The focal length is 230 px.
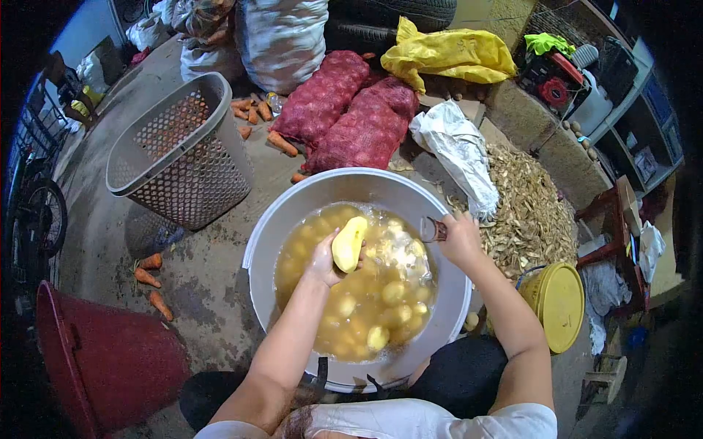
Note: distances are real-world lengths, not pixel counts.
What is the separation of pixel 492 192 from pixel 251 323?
940mm

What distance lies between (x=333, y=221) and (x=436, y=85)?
0.851m

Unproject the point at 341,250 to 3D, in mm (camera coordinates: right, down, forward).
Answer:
(-13, 47, 386)

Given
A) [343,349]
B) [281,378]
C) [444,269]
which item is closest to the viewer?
[281,378]

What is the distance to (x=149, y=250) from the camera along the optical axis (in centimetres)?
66.0

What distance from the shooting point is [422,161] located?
87.2 centimetres

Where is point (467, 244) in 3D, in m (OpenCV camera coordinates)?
(0.214, 0.039, 0.364)

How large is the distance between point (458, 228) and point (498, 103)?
983mm

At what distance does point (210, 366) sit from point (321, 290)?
0.606 m

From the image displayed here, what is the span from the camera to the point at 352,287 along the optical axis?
1.993 ft

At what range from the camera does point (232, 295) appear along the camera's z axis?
2.139 ft

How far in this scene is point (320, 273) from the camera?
0.372 metres

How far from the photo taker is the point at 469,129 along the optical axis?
797mm

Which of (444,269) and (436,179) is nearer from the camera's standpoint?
(444,269)

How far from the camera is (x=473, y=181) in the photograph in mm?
717

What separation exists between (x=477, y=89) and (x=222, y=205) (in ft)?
4.207

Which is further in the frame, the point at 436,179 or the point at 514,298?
the point at 436,179

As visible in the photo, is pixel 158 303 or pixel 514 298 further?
pixel 158 303

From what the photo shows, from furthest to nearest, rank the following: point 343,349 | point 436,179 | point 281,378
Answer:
1. point 436,179
2. point 343,349
3. point 281,378

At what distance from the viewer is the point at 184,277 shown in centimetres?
64.6

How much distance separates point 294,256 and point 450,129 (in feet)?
2.550

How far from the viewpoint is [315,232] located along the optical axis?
0.673m

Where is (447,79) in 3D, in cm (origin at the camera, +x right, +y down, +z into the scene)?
(49.9, -72.0, 88.2)
